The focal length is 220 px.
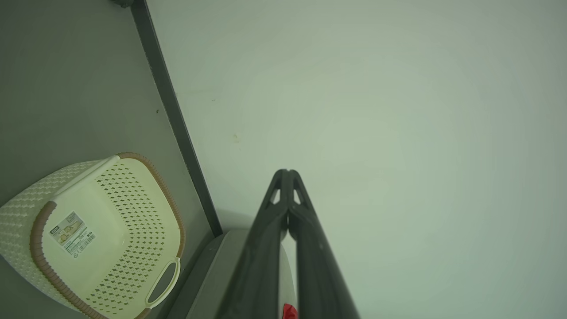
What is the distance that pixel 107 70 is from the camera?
418 mm

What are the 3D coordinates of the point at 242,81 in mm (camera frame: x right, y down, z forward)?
(-106, -223, 545)

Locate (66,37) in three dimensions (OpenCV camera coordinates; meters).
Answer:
(-0.371, -0.225, 0.341)

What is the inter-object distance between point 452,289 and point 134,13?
1.246 m

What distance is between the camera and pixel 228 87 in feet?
1.826

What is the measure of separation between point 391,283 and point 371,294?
8.9cm

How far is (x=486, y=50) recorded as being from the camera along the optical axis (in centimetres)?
42.3

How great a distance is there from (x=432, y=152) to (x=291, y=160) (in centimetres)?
35.8

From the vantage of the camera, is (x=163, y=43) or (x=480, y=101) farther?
(x=163, y=43)

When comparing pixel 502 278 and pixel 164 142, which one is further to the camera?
pixel 502 278

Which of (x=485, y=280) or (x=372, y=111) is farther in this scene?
(x=485, y=280)

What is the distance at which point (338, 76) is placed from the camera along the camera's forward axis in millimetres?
500

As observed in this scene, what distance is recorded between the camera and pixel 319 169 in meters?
0.601

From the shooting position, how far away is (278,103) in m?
0.551

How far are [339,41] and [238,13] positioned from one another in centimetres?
23.9

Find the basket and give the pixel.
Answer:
(133, 212)

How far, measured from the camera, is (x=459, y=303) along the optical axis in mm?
738

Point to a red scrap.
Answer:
[289, 312]

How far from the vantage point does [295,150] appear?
0.592 metres
